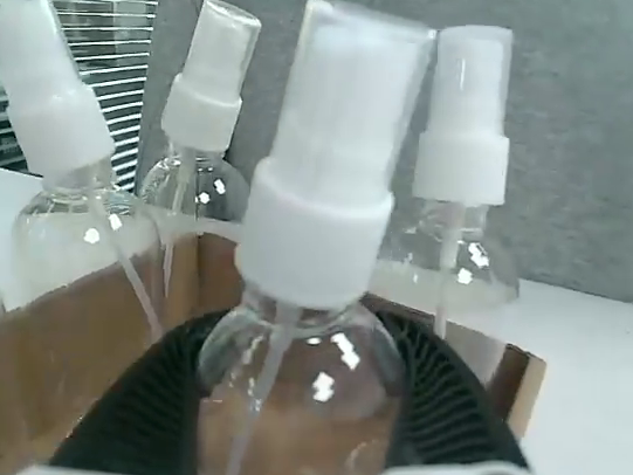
1. Please compute the straight-line distance between the surface at (365, 360) and the surface at (262, 360). (Unit: cm)
2.1 centimeters.
2. Less than 4.2 centimeters from the camera: is that where the surface at (176, 442) is?
No.
3. Please tell me the depth of the surface at (117, 429) as seen from the camera. (Unit: cm)
9.1 centimeters.
4. The surface at (353, 391) is how far from the surface at (301, 263), in cm?
3.0 centimeters.
5. Checking: how far is the surface at (301, 263) from my camera right now, in cm?
9.2 centimeters.
6. How far does the camera sit from the surface at (283, 436), in cm?
10.0 centimeters.
